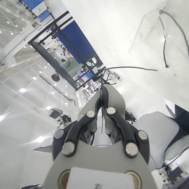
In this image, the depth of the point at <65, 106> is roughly 562 centimeters.
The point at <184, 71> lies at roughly 14 centimeters from the camera.
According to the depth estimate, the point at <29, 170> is 248 centimeters from the camera.
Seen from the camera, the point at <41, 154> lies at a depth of 299 centimeters.
